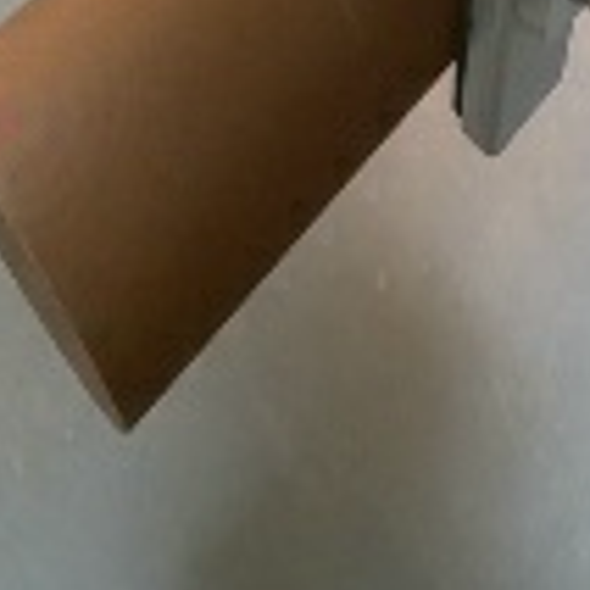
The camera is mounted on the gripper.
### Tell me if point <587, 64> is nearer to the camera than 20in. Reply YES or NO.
YES.

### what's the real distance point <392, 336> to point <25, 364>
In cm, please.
8.6cm.

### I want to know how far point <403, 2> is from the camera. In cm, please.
11.9cm.

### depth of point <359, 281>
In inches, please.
8.4in.

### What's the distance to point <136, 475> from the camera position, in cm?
19.9cm.

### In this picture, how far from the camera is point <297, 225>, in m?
0.123m.

